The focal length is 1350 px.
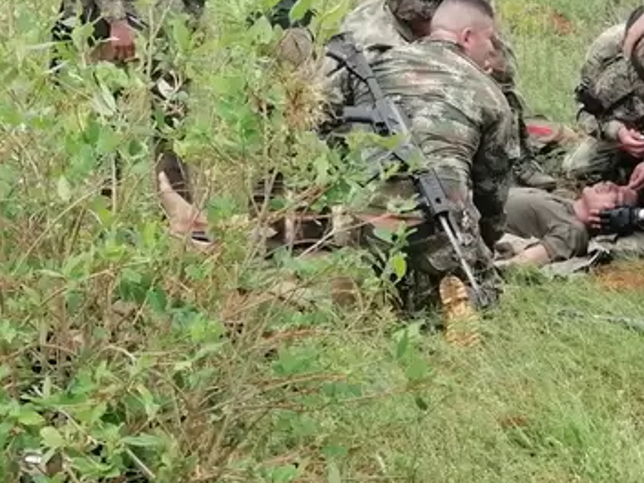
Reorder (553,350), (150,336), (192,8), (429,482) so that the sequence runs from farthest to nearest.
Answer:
1. (192,8)
2. (553,350)
3. (429,482)
4. (150,336)

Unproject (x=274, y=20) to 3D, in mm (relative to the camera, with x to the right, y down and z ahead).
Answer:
(-164, -760, 4660)

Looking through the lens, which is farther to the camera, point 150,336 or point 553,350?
point 553,350

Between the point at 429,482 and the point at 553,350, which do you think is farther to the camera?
the point at 553,350

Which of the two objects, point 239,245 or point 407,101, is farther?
point 407,101

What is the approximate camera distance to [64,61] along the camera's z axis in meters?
2.35

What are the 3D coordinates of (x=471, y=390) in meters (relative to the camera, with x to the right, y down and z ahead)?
(0.40, 0.40, 3.60)

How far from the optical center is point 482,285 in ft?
13.7

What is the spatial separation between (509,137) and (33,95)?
2.28m

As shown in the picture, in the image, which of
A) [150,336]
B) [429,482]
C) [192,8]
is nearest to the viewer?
[150,336]

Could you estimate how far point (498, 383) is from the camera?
370cm

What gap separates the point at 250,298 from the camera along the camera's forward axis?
233 cm

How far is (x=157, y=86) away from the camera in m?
2.55

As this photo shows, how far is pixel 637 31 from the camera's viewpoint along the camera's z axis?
4314 mm

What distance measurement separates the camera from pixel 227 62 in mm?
2544

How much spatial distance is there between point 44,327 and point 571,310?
2.43 metres

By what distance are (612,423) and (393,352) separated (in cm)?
118

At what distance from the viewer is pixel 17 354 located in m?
2.18

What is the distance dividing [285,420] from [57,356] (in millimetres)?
445

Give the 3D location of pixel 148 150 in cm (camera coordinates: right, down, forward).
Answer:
(-30, -16, 231)

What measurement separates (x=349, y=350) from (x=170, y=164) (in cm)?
138

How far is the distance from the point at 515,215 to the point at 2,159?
127 inches

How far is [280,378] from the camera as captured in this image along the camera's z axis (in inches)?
93.5
